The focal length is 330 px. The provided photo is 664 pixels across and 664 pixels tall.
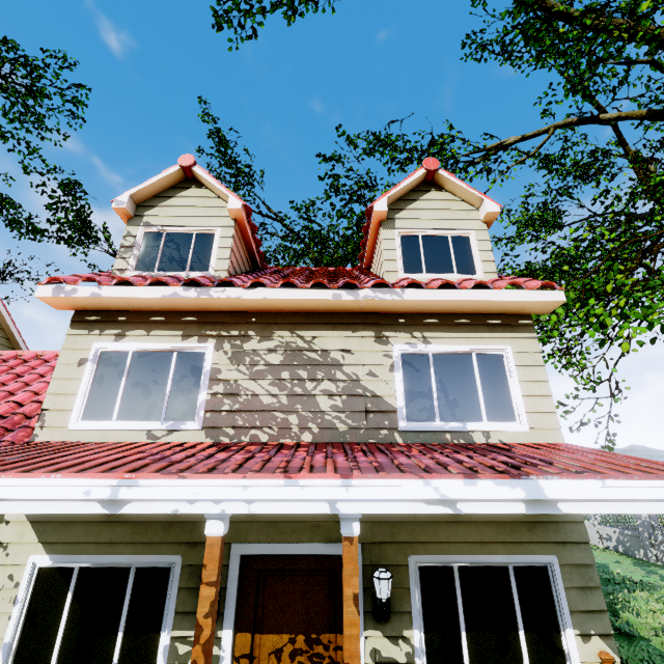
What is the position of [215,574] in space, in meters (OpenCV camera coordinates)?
(-0.99, 2.06, 2.82)

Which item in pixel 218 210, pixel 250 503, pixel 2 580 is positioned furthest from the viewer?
pixel 218 210

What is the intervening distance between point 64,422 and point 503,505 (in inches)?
235

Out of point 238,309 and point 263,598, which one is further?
point 238,309

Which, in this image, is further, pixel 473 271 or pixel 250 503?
pixel 473 271

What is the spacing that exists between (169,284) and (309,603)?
502 centimetres

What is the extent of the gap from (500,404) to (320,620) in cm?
396

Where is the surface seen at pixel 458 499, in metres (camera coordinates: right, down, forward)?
(1.12, 1.49, 2.95)

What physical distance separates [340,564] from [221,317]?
13.6 ft

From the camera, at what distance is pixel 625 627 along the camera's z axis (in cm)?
820

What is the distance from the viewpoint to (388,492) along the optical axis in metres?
2.91

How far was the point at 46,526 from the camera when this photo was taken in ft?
14.8

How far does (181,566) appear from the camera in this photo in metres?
4.36

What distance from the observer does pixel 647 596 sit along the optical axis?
1027 centimetres

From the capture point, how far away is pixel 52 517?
14.9 feet

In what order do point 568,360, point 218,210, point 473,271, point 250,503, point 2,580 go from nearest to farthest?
point 250,503
point 2,580
point 473,271
point 218,210
point 568,360

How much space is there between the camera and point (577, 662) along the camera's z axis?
404 cm

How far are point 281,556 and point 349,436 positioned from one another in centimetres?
181

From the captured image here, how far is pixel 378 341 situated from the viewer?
18.5ft

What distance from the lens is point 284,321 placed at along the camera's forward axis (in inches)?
226

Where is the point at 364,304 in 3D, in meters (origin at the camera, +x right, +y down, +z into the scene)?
(0.55, -0.46, 5.55)

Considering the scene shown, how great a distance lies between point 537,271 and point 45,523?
63.1 ft

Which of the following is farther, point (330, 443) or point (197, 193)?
point (197, 193)
